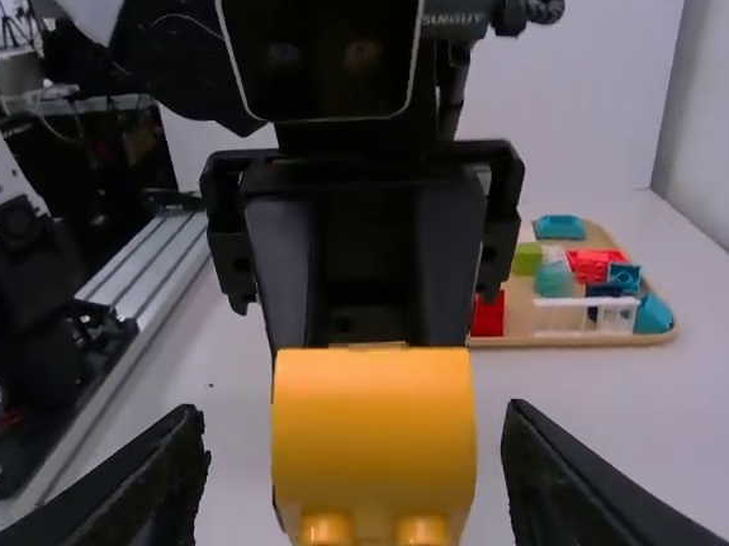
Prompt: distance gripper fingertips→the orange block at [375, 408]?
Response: 0.021 m.

